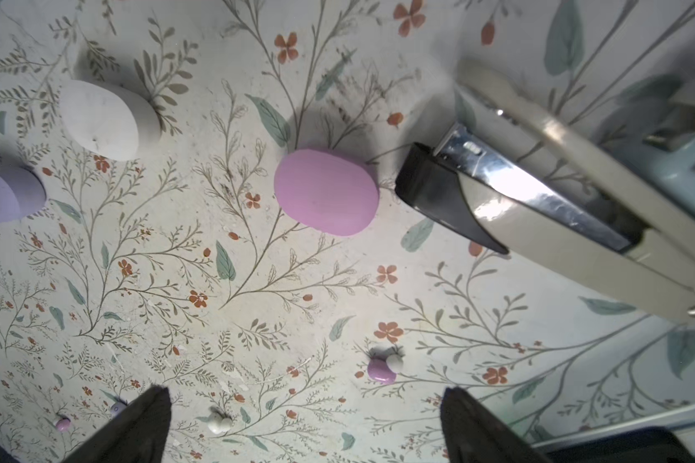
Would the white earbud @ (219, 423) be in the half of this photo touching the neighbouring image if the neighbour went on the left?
Yes
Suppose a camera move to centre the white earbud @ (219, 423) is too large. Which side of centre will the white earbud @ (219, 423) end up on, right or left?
Right
